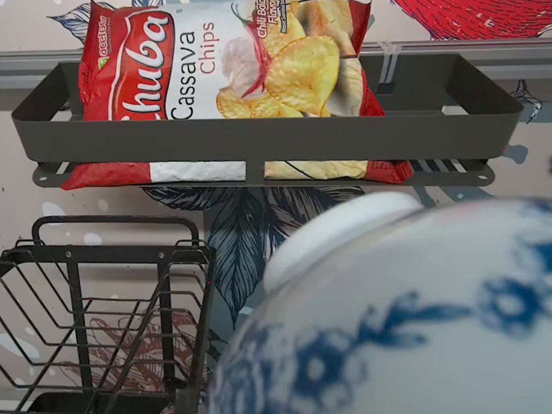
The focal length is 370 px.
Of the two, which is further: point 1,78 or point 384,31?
point 384,31

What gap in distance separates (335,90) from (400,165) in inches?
3.05

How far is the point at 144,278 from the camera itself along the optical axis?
497mm

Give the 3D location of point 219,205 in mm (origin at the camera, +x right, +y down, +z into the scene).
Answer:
(-77, -3, 482)

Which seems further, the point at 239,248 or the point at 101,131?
the point at 239,248

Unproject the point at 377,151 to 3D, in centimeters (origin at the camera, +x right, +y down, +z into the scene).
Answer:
(7.5, -4.1, 30.6)

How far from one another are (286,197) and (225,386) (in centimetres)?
42.0

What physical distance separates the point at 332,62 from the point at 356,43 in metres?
0.027

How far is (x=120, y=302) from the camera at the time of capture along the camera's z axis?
0.502m

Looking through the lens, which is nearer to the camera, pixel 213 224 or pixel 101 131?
pixel 101 131

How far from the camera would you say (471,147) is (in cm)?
31.4

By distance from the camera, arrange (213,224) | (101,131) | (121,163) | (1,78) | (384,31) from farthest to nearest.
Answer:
(213,224) > (384,31) > (1,78) > (121,163) > (101,131)

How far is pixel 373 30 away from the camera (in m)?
0.441

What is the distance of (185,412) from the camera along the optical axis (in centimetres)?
8.3

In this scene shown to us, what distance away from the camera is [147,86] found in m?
0.313

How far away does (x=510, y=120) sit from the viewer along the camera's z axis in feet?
0.996

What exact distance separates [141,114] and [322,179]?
15.9 centimetres

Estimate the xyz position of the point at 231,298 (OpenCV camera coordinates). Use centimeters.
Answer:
(-6.5, 11.8, 51.9)

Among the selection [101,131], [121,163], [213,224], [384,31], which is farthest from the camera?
[213,224]

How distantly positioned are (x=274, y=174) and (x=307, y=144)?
3.6cm

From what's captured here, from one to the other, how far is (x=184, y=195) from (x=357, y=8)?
0.901ft

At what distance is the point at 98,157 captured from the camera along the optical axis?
0.931 feet

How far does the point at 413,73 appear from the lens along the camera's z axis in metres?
0.399
